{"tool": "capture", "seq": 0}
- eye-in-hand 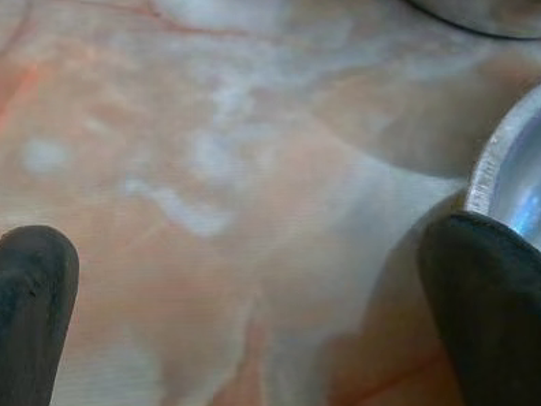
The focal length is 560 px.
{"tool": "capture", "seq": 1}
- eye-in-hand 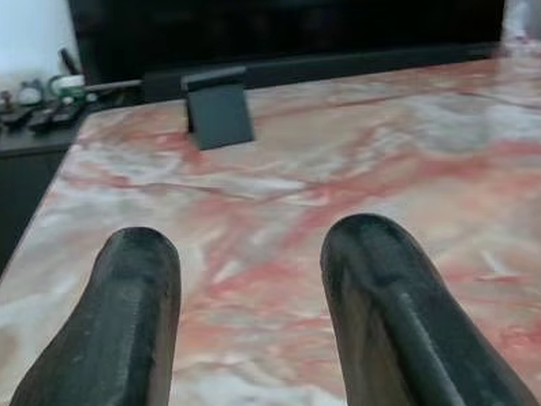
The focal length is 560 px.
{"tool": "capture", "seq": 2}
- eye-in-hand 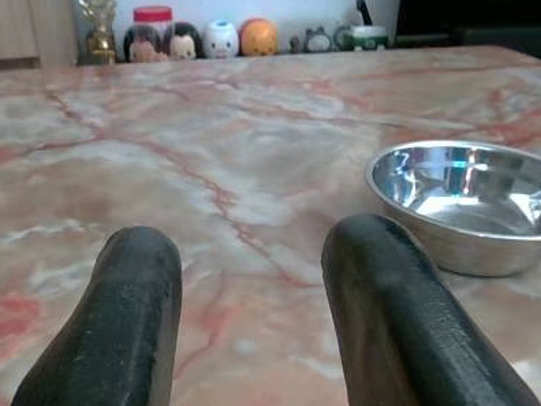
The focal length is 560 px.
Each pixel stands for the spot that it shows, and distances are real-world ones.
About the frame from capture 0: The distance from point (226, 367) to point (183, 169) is two inches.
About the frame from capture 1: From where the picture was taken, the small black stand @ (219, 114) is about twenty-four inches away.
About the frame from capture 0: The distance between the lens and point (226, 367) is five inches.
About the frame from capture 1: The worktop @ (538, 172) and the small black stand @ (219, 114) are twelve inches apart.
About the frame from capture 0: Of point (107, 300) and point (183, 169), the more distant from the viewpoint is point (183, 169).
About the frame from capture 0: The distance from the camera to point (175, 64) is seven inches.
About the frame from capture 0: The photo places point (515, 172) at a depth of six inches.
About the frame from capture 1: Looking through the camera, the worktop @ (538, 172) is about nineteen inches away.
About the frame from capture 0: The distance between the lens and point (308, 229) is six inches.
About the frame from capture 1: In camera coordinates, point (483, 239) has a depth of sixteen inches.
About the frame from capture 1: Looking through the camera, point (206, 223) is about eighteen inches away.
